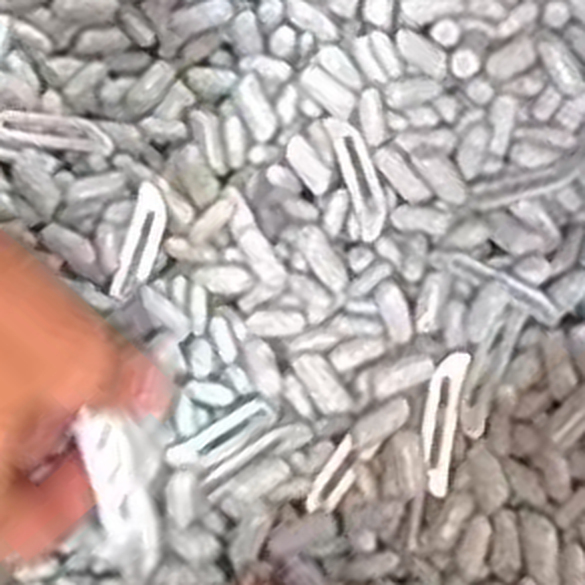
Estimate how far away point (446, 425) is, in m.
0.372
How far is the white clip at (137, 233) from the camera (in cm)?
38.8
